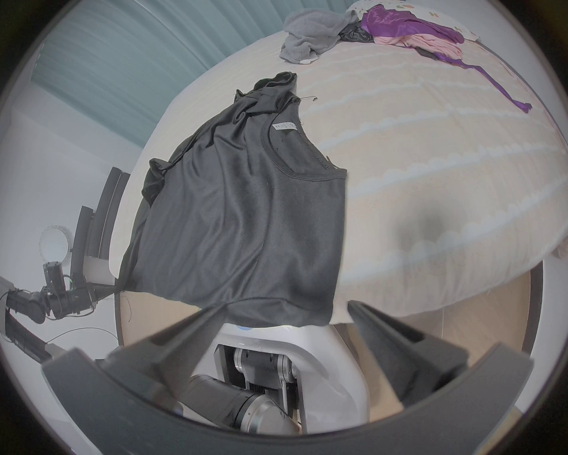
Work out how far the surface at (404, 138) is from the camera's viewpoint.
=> approx. 132 millimeters
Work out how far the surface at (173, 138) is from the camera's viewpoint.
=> approx. 425 millimeters
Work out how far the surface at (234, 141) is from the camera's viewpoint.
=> approx. 241 millimeters
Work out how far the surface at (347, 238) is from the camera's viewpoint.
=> approx. 137 millimeters
